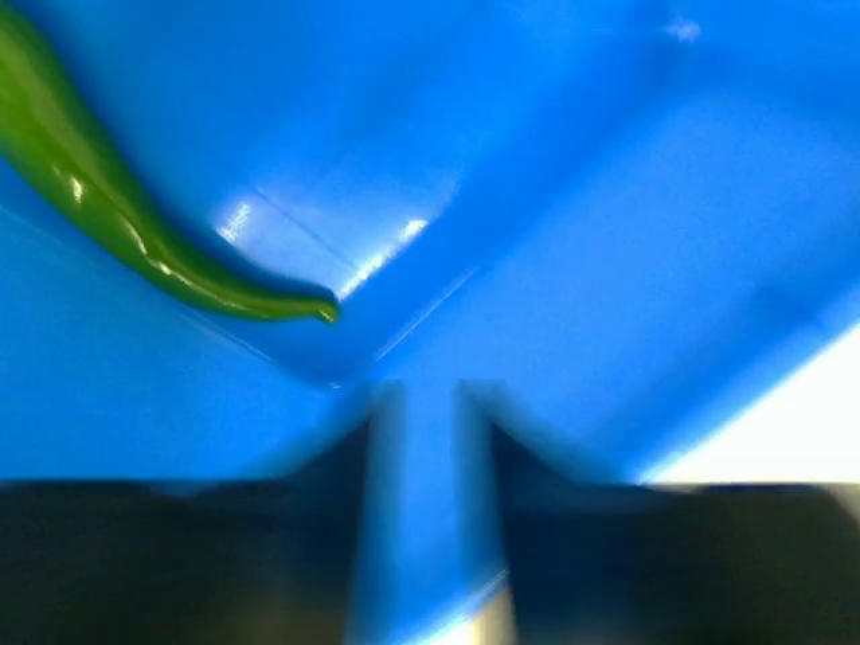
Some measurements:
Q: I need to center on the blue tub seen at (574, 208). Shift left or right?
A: Right.
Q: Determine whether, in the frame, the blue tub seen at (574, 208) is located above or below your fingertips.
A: The blue tub seen at (574, 208) appears above the fingertips in the frame.
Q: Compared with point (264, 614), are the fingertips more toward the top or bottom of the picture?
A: The fingertips are nearer the top of the picture than point (264, 614).
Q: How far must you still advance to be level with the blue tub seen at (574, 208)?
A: 0.107 m from the fingertips.
